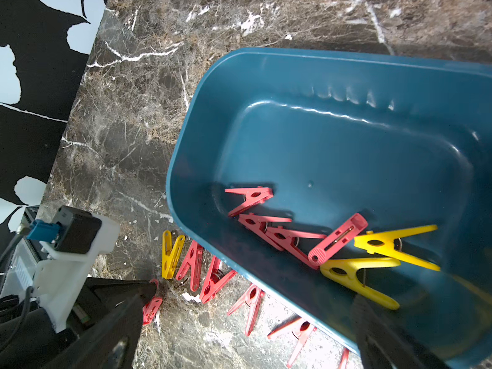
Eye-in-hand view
1. Is the yellow clothespin located at (339,270)'s pixel x-coordinate less than half the image width?
no
2. If the gripper drifted off the yellow clothespin located at (339,270) and ended up over the yellow peg located at (171,252), which way did it drift, right or left?
left
3. To stretch a string straight from the camera to one object, which needs the shorter string, the yellow clothespin located at (339,270) or the yellow peg located at (171,252)?
the yellow clothespin
4. Which of the yellow peg located at (171,252) or the red clothespin located at (253,295) would come nearer the other if slid leftward in the camera's view?
the red clothespin
